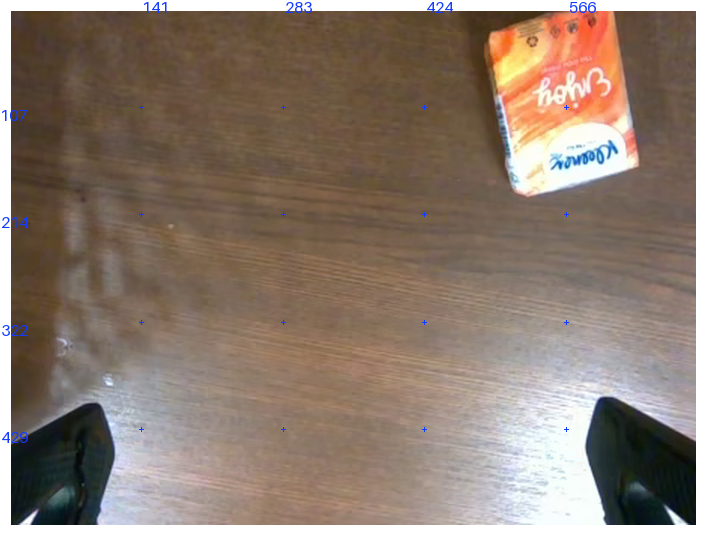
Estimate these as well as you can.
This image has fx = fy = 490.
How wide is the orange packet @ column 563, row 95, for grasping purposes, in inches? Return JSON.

{"result_in": 2.2}

